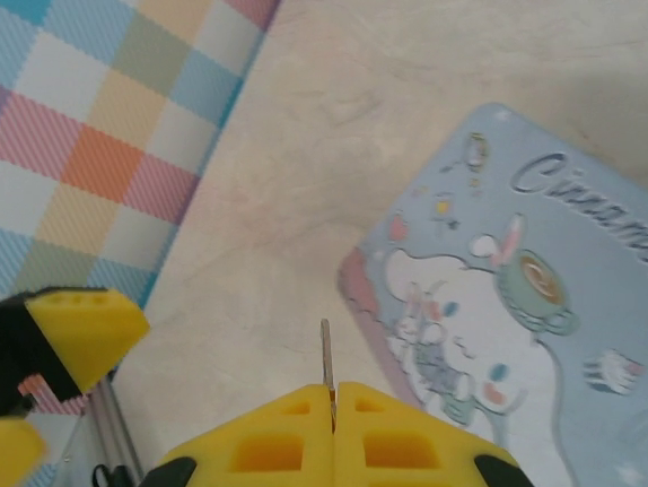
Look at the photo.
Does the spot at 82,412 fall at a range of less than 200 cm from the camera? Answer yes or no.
yes

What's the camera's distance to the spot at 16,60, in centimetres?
55.3

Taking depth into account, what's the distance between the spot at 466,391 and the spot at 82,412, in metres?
0.722

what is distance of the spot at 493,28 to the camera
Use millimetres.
331

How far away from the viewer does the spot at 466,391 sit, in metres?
0.180

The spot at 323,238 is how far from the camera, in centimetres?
40.1

